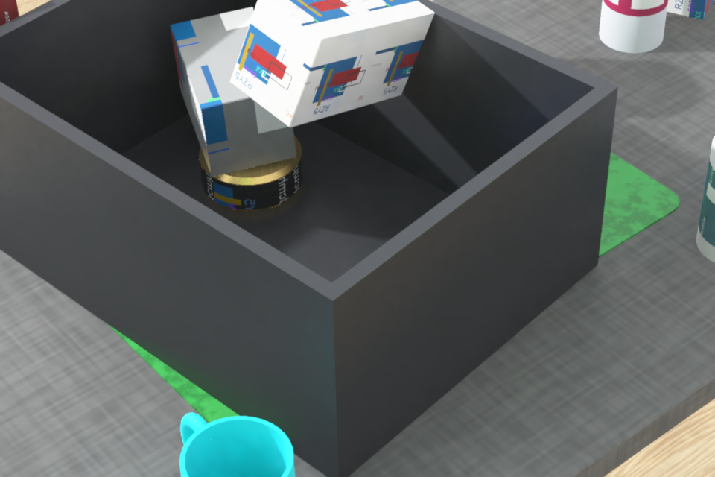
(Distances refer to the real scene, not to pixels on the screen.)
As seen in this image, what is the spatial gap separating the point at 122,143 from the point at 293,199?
0.163 m

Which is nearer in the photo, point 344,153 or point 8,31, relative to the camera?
point 8,31

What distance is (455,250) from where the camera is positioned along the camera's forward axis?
1.044 m

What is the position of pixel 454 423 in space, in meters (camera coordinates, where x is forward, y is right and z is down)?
(1.108, 0.069, 0.131)

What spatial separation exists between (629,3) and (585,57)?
0.065 metres

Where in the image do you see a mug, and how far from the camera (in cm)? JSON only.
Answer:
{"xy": [234, 448], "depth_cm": 102.3}

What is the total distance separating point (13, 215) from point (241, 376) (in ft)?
0.819

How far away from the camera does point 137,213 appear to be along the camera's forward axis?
1.069 meters

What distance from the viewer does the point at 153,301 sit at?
1118mm

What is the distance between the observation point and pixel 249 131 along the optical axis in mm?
1242

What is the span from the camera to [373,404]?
1052 mm

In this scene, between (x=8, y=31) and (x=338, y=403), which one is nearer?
(x=338, y=403)

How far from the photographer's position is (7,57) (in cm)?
119.7

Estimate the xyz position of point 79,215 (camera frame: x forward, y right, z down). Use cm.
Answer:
(113.0, -20.1, -1.7)

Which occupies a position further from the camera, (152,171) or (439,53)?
(152,171)

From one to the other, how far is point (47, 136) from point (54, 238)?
4.11 inches

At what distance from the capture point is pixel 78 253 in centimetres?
116.2

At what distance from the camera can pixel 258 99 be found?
3.755ft
